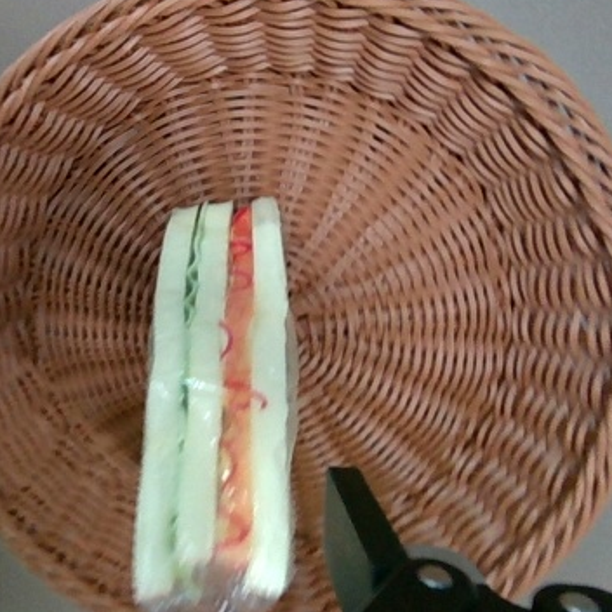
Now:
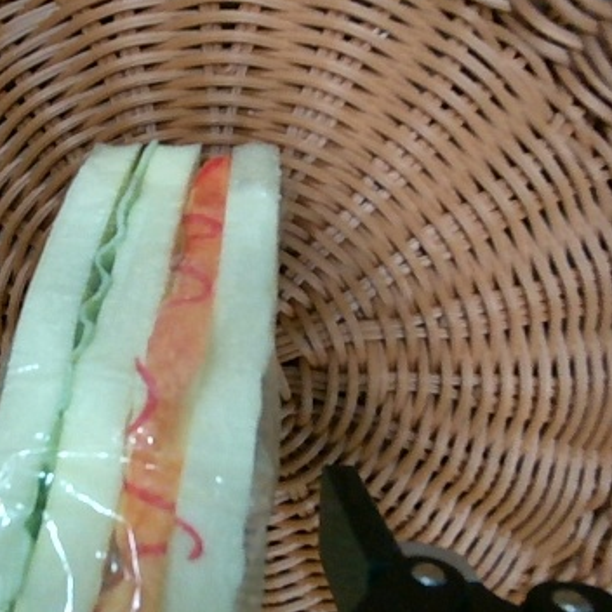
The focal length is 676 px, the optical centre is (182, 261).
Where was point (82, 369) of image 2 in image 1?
[193, 330]
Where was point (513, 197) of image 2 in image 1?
[414, 205]
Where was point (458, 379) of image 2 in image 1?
[399, 313]
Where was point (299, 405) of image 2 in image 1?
[311, 341]
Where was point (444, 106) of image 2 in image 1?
[367, 158]
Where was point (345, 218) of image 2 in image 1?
[319, 230]
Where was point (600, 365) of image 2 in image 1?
[482, 293]
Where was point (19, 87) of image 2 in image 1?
[121, 180]
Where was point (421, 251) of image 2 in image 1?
[366, 242]
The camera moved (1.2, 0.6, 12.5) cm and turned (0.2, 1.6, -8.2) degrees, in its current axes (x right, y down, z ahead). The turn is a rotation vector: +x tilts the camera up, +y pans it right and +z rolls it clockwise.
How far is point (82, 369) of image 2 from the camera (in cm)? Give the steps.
In image 1: (193, 330)
Lens distortion: small
Corrected for the turn = (193, 330) rotated by (-0.2, -1.6, 8.2) degrees = (164, 332)
Shift in x = 164 - 82 = 82 px
Pixels from centre = 164 - 182 = -18 px
Depth = (focal length * move right - pixels from centre * move ahead) / shift = (676 * 1.2 - (-18) * 12.5) / 82 = (811.2 - (-225)) / 82 = 1036.2 / 82 = 12.6 cm
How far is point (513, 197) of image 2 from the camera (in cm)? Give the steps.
In image 1: (414, 205)
Lens distortion: small
Corrected for the turn = (414, 205) rotated by (-0.2, -1.6, 8.2) degrees = (398, 240)
Shift in x = 398 - 513 = -115 px
Pixels from centre = 398 - 182 = 216 px
Depth = (focal length * move right - pixels from centre * move ahead) / shift = (676 * 1.2 - 216 * 12.5) / (-115) = (811.2 - 2700) / (-115) = -1888.8 / (-115) = 16.4 cm
